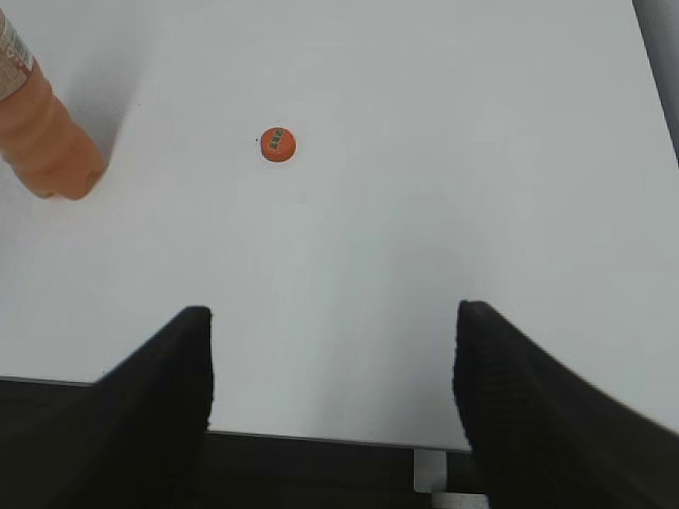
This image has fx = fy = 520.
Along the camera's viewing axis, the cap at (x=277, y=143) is 438 millimeters out.
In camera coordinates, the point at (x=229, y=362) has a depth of 367 millimeters.
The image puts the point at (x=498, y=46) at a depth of 508 millimeters.
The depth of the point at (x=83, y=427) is 73 millimeters.
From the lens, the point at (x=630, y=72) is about 492 millimeters away.
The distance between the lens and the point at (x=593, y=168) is 443 millimeters.
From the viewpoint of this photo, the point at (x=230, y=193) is 431 millimeters away.
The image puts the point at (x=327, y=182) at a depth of 436 millimeters.
